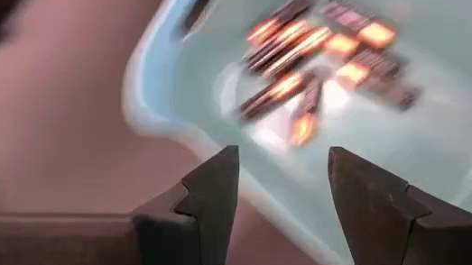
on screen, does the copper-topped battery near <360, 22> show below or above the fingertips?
Above.
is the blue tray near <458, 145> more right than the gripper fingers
Yes.
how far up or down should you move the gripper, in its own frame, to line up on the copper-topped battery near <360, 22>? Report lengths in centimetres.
Up 5 centimetres.
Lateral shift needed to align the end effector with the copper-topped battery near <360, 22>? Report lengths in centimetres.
Right 6 centimetres.
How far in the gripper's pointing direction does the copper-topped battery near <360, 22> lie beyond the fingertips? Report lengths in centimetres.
~11 centimetres.
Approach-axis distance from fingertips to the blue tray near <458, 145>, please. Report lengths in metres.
~0.07 metres.
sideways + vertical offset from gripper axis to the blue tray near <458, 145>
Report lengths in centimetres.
Right 12 centimetres and down 3 centimetres.
